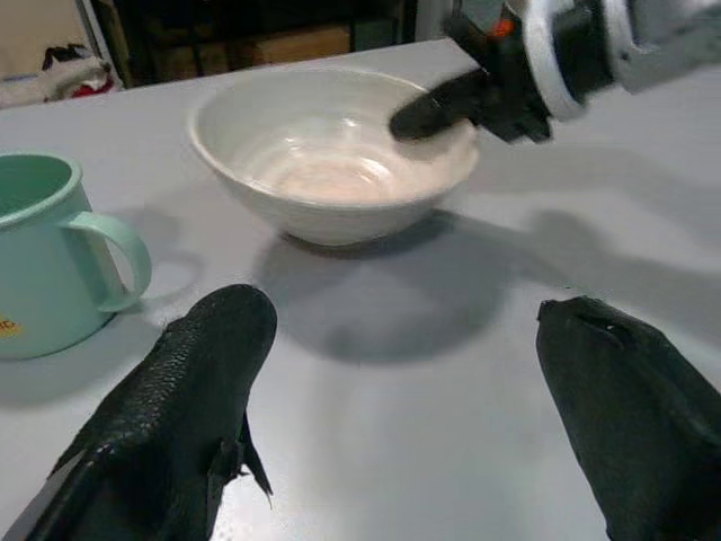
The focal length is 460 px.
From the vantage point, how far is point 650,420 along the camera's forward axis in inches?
2.56

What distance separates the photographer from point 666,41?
0.201 m

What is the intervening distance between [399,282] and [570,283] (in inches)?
4.20

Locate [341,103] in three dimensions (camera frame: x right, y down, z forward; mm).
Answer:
(-16, -118, 323)

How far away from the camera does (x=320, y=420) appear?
0.687ft

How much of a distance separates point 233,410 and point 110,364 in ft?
0.625

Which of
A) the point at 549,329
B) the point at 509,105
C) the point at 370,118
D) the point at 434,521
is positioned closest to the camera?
the point at 549,329

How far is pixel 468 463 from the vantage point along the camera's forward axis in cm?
19.4

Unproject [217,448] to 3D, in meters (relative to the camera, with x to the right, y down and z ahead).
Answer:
(-0.023, 0.027, 0.071)

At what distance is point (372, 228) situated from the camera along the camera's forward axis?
0.242m

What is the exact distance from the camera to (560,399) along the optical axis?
91 mm

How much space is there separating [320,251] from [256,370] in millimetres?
212

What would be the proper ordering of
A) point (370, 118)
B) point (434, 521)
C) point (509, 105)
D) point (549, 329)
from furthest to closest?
1. point (370, 118)
2. point (509, 105)
3. point (434, 521)
4. point (549, 329)

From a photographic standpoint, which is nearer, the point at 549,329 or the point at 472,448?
the point at 549,329

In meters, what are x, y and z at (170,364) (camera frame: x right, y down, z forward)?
(-0.028, 0.013, 0.066)

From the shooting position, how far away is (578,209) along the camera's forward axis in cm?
35.0

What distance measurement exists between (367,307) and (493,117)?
0.416 ft

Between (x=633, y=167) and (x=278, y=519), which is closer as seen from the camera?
(x=278, y=519)

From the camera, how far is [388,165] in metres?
0.316

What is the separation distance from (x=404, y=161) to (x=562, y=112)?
0.105 metres

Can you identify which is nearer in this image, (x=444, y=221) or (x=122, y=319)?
(x=122, y=319)

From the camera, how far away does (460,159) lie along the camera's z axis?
10.43 inches
